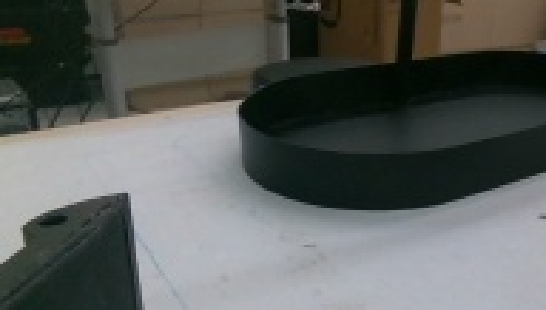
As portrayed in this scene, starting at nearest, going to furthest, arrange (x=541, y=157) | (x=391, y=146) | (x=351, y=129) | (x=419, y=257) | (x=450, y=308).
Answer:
(x=450, y=308) < (x=419, y=257) < (x=541, y=157) < (x=391, y=146) < (x=351, y=129)

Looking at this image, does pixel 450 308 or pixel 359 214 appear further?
pixel 359 214

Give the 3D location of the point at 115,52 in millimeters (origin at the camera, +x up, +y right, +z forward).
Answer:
(278, -421, 1798)

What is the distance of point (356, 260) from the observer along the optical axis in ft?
0.841

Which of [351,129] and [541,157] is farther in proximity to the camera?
[351,129]

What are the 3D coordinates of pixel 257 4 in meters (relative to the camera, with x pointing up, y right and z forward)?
(0.544, -0.046, 2.308)

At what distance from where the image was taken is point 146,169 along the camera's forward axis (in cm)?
36.3

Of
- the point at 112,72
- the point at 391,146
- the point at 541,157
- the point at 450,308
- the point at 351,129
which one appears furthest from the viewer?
the point at 112,72

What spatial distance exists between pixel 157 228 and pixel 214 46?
1.807m

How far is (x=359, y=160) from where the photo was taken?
0.291m

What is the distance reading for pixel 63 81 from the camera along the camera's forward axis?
2.633 metres

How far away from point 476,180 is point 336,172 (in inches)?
2.93

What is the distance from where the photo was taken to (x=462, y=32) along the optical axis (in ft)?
9.181

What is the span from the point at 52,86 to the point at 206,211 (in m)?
2.473

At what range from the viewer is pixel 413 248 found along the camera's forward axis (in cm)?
26.2

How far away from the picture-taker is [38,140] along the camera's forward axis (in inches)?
16.33

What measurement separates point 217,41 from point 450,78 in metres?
1.640

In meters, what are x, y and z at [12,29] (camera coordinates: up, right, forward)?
(0.462, -0.951, 2.509)

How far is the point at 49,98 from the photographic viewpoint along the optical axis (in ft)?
8.628

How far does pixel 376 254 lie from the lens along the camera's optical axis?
10.24 inches

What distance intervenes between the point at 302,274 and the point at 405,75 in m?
0.241

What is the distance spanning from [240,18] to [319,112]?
1.952m

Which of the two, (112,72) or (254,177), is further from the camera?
(112,72)
